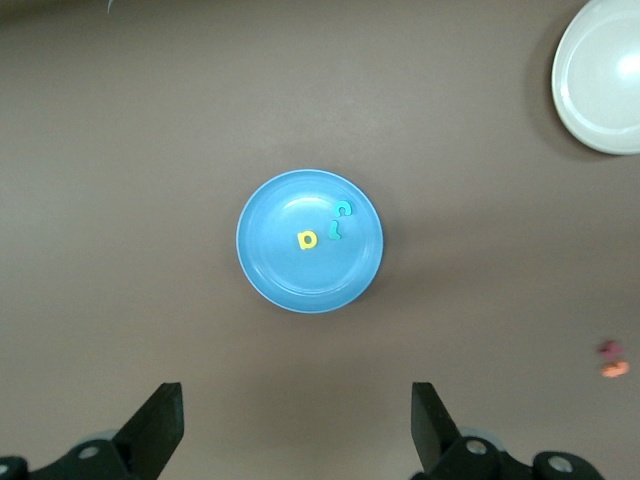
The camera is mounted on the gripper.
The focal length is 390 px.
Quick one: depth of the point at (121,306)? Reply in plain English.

The point at (121,306) sits about 57.6 cm away.

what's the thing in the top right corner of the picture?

it's a round white plate, partly cut off by the edge of the picture.

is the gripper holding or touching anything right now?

no, the gripper's jaws are open and not holding anything.

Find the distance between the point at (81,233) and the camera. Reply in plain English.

That's 55.9 cm.

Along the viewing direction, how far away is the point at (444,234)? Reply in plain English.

The depth is 53.7 cm.

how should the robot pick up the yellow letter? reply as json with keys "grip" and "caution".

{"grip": "pinch it gently by its outer edges from above", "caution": "it's small and thin, so go slowly and avoid knocking the things next to it"}

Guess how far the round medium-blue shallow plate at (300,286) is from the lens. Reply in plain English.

Estimated at 55.2 cm.

